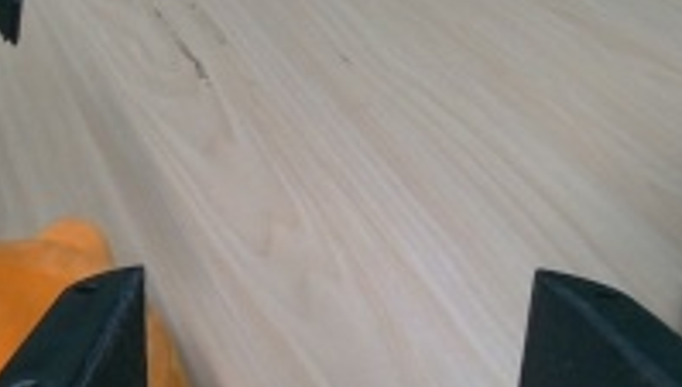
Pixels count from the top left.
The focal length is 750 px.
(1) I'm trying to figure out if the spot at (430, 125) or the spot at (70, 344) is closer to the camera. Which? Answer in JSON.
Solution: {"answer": "spot at (70, 344)"}
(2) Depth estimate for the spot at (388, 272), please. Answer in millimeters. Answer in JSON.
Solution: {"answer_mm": 332}
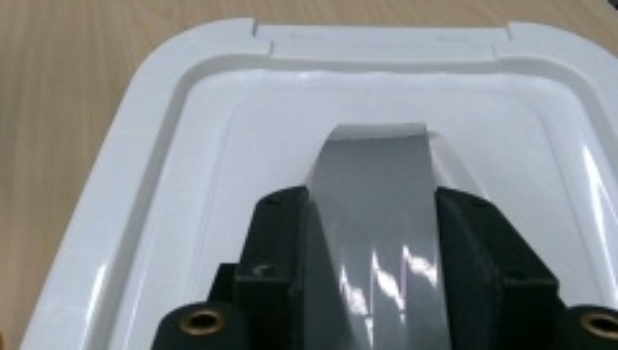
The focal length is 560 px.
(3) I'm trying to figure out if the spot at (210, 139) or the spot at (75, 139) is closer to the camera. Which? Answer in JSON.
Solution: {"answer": "spot at (210, 139)"}
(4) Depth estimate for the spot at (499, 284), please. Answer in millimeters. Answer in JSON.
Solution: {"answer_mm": 72}
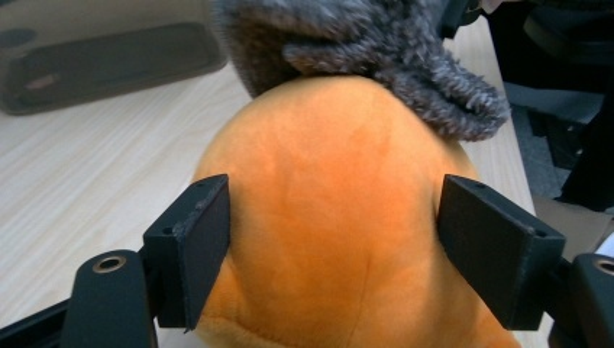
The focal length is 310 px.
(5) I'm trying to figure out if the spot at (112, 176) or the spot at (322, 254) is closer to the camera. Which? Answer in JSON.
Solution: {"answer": "spot at (322, 254)"}
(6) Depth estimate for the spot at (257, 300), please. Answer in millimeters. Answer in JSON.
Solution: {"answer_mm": 92}
